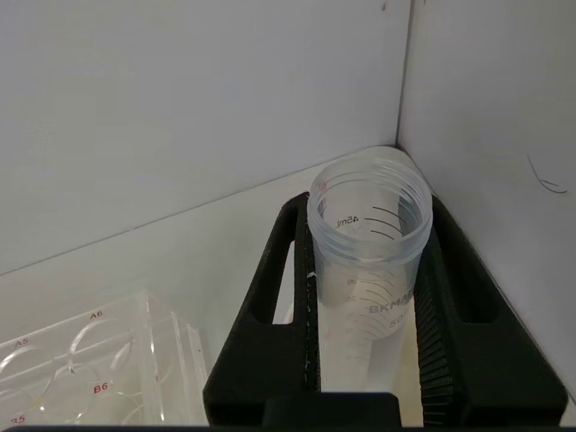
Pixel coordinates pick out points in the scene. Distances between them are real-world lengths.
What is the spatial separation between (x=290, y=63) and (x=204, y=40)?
0.053m

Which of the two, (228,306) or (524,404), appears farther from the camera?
(228,306)

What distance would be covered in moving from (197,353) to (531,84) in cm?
24.0

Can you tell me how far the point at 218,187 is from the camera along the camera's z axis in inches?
12.22

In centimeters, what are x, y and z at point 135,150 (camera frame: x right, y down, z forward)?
(-9.6, -4.2, 25.9)

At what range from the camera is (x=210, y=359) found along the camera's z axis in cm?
25.5

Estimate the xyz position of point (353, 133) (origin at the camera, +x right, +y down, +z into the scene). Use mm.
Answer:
(53, -65, 308)

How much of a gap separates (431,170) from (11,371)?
27.8 cm

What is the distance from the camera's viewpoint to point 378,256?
4.90 inches

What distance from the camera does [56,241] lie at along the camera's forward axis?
302 mm

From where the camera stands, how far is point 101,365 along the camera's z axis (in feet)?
0.673

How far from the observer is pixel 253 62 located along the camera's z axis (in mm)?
233

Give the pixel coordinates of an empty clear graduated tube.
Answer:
(369, 252)

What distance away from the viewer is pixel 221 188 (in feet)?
1.028

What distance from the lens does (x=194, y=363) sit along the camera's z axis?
250 mm

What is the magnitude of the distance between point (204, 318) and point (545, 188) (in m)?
0.219

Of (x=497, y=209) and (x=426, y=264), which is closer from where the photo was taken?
(x=426, y=264)

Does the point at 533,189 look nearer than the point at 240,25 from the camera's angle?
Yes
